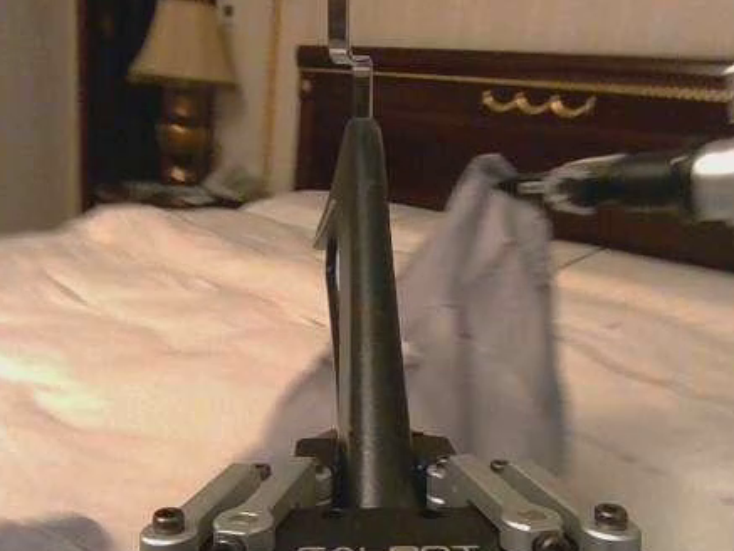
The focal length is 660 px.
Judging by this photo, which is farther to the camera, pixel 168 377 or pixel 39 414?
pixel 168 377

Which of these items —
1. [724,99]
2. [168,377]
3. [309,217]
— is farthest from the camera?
[309,217]

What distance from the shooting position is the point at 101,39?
11.914 feet

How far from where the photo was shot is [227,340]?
107.2 cm

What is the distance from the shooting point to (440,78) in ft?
7.246

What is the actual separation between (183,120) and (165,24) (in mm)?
377

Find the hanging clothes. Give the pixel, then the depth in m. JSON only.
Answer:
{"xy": [489, 293], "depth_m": 0.619}

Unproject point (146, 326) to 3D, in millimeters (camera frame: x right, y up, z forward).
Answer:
(-382, -89, 1126)

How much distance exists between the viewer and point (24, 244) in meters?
1.587

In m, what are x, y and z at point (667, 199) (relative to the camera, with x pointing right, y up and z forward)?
(0.243, 0.062, 0.549)

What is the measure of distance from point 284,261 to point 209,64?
1.547 metres

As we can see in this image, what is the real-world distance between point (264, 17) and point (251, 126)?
44.5cm

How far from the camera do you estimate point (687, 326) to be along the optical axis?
1.244 m

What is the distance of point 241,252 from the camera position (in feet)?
4.865

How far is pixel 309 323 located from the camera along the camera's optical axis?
1.204 metres

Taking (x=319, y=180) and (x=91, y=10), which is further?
(x=91, y=10)

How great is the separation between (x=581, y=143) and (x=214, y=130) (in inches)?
67.82

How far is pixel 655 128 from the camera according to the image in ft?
6.017
